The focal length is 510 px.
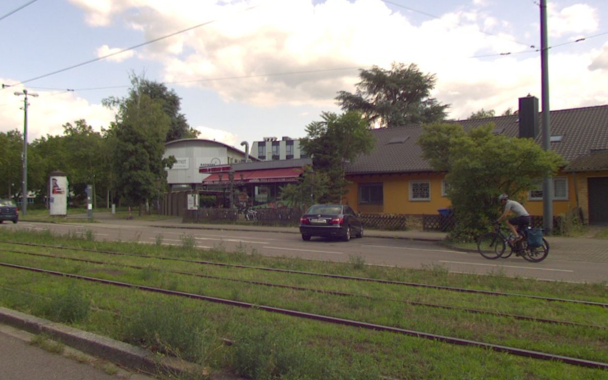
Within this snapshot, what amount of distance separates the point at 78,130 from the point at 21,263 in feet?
205

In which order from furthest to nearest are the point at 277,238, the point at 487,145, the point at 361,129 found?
the point at 361,129 → the point at 277,238 → the point at 487,145

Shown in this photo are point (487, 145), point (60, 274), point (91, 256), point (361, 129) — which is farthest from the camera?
point (361, 129)

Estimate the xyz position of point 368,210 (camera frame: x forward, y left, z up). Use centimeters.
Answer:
(3577, -444, -133)

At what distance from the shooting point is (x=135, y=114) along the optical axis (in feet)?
156

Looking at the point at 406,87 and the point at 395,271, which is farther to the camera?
the point at 406,87

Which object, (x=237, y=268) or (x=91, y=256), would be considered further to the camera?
(x=91, y=256)

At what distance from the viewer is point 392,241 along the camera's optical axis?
22.8m

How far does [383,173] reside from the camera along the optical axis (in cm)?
3364

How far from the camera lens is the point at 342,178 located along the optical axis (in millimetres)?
33581

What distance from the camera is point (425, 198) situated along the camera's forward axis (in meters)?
33.3

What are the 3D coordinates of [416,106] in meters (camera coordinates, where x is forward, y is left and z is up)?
(58.68, -12.58, 9.11)

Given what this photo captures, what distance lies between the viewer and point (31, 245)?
17.5 m

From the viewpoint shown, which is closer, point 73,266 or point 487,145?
point 73,266

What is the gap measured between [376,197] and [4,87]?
28.6 metres

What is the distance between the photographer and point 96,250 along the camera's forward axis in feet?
49.9

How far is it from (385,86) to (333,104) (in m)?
7.60

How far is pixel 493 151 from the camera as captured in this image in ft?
57.0

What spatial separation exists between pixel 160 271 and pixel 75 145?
62.8 metres

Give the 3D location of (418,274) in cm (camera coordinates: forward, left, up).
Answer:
(996, -217, -156)

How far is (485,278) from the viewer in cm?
944

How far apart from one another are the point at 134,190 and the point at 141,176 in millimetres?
1626

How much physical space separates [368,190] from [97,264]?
25.7m
